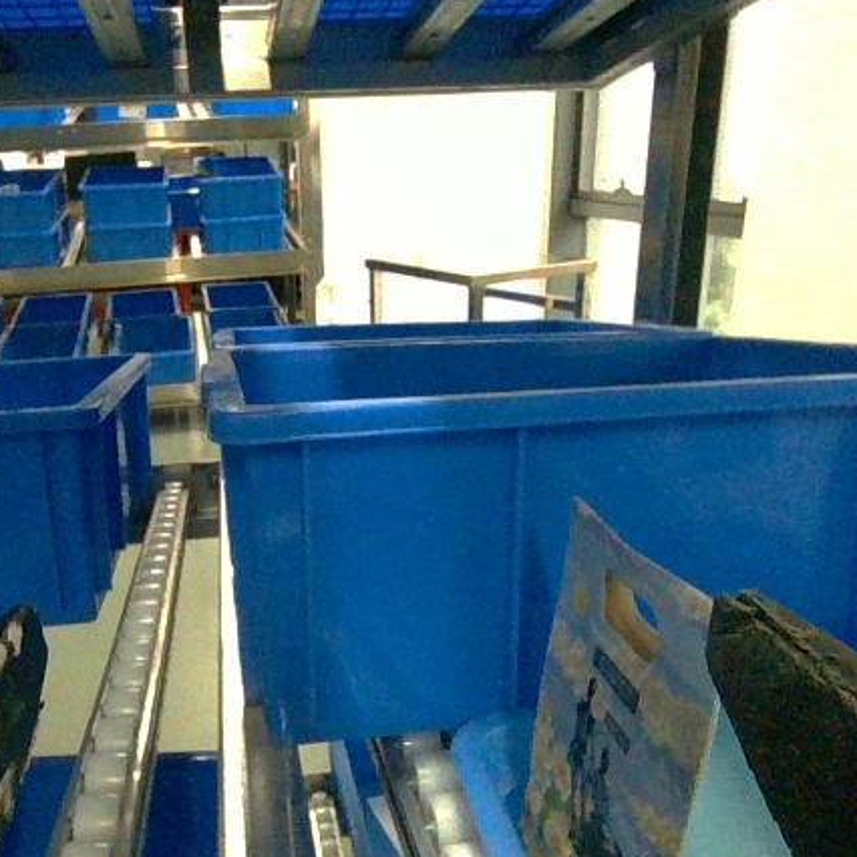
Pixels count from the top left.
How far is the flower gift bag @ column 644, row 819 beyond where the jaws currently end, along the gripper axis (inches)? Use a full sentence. Moving straight along its axis, the tool tip reaches the level of the flower gift bag @ column 644, row 819 after 3.0 inches.
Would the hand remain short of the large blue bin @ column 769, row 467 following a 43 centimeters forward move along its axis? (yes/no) no
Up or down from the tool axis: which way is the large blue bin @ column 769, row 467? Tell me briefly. It's down.
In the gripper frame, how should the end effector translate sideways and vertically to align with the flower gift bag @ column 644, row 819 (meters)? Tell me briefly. The gripper should go 0.093 meters right and 0.151 meters down.
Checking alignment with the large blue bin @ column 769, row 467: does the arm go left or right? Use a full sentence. To grasp the large blue bin @ column 769, row 467, the jaws have to slide right.
